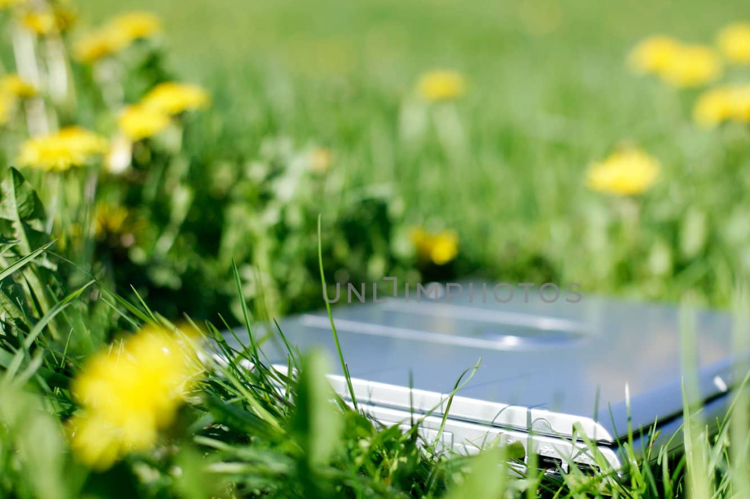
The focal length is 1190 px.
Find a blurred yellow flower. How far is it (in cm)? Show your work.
Location: (130, 395)
Edge pixels: (77, 456), (182, 334)
Apparent size = √((182 - 77)² + (456 - 334)²) = 161 px
Actual size ≈ 5.1 cm
Depth = focal length × actual size / apparent size = 1190 × 5.1 / 161 = 37.7 cm
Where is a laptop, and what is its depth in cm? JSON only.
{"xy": [538, 367], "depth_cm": 54.1}
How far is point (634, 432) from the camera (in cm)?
47.6
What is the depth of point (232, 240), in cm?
75.3
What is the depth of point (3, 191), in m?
0.538
